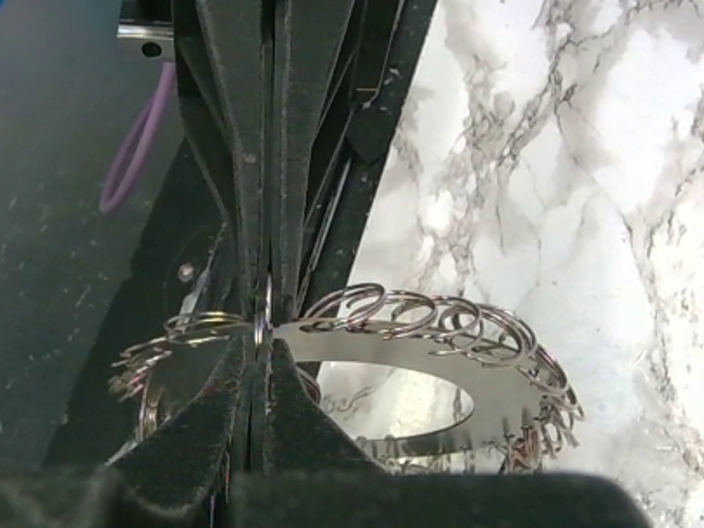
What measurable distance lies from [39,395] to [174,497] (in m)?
0.404

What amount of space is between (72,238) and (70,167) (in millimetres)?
70

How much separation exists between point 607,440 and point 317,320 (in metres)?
0.216

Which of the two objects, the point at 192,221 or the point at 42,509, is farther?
the point at 192,221

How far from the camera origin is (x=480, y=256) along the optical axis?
0.388 meters

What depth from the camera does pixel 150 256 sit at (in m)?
0.451

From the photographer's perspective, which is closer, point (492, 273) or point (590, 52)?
point (492, 273)

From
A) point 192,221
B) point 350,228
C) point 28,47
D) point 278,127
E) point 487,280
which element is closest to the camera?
point 278,127

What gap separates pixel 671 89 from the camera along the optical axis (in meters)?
0.406

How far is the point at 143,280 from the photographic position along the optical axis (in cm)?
44.3

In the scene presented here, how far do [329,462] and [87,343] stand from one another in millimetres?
390

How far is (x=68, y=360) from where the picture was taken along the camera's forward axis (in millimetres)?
429

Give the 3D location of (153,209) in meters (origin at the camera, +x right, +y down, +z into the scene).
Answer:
(-0.139, -0.038, 0.470)

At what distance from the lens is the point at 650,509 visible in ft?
1.012

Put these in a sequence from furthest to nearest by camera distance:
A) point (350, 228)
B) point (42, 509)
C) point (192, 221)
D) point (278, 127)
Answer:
point (192, 221)
point (350, 228)
point (278, 127)
point (42, 509)

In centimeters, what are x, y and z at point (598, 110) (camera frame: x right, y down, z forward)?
(14.4, -9.0, 41.2)

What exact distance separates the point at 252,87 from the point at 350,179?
0.982ft

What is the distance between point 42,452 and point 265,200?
32.9 centimetres

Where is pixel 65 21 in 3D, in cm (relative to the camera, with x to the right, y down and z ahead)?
(-26.7, -22.6, 61.1)

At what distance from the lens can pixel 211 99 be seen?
169 mm

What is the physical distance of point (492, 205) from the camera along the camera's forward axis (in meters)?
0.401

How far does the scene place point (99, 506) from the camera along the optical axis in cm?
3.7

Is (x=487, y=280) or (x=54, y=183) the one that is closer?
(x=487, y=280)
